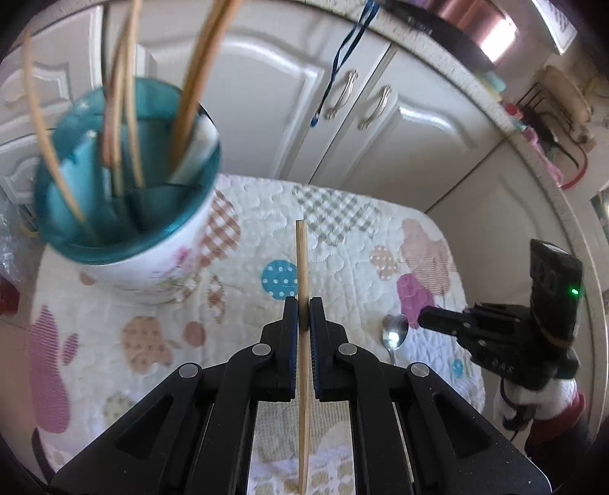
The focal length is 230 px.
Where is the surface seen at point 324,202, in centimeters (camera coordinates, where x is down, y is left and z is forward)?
(-6.0, -2.9, 29.9)

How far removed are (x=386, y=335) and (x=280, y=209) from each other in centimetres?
18.9

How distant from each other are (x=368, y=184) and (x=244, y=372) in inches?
23.03

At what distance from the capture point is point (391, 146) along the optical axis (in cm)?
46.0

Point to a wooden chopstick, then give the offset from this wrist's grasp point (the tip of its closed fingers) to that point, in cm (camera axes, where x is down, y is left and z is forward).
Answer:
(302,267), offset (-2.6, -0.1, -1.0)

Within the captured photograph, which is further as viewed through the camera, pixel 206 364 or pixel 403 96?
pixel 403 96

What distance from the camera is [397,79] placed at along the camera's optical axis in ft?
1.001

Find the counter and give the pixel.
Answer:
(515, 141)

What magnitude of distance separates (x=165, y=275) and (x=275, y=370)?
0.093 m

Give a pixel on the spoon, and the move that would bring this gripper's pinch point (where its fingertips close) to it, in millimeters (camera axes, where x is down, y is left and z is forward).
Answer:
[394,335], offset (65, -108, 113)

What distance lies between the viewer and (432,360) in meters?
0.243

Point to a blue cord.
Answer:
(335, 66)

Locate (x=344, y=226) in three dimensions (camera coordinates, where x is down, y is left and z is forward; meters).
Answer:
(-0.028, -0.054, 0.292)

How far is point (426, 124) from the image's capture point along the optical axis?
15.72 inches

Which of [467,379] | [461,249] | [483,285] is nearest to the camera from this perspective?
[467,379]

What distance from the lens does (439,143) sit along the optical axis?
449mm

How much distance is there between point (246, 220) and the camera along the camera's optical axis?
24.7cm

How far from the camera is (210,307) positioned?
19.3cm

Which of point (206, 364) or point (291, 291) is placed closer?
point (206, 364)

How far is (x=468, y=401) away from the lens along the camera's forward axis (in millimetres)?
228

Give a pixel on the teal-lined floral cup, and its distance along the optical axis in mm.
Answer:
(159, 263), 104 mm

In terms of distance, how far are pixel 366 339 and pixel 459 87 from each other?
472mm
